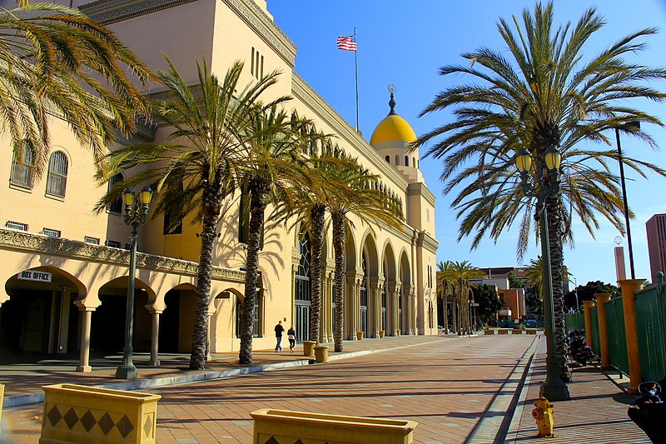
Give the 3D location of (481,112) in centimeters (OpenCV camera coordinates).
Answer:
(492, -364, 1809)

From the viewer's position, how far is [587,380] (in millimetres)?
16125

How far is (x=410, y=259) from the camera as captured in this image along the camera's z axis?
59562 millimetres

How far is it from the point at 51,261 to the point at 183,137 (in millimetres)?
13072

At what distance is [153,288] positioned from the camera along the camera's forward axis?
19859mm

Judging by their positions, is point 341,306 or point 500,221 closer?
point 500,221

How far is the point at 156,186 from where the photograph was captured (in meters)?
22.3

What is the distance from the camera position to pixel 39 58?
1020 centimetres

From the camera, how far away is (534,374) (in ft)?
60.5

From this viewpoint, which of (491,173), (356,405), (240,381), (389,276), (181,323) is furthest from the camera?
(389,276)

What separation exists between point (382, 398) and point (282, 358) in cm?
1126

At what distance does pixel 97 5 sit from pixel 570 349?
30404 mm

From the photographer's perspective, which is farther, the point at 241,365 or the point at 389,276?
the point at 389,276

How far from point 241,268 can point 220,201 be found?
9.18 meters

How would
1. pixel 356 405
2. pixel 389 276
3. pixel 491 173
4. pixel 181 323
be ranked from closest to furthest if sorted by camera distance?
1. pixel 356 405
2. pixel 491 173
3. pixel 181 323
4. pixel 389 276

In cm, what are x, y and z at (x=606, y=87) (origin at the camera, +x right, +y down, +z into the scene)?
(838, -411, 1673)

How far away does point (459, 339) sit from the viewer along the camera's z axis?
53.4 m

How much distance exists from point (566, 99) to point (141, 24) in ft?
76.8

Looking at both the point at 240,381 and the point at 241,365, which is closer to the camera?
the point at 240,381

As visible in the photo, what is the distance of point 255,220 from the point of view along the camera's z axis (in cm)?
2109

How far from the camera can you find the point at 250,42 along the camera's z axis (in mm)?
30703

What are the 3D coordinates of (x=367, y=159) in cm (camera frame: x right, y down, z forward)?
(312, -565, 4938)

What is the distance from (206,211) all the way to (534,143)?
11.2 metres
